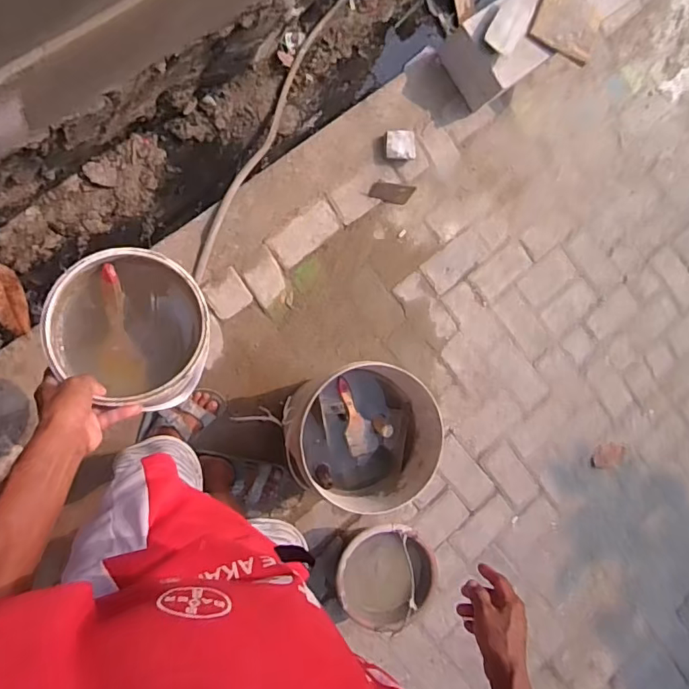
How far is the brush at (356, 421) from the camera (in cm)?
121.3
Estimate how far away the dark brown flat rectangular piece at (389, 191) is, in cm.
144.9
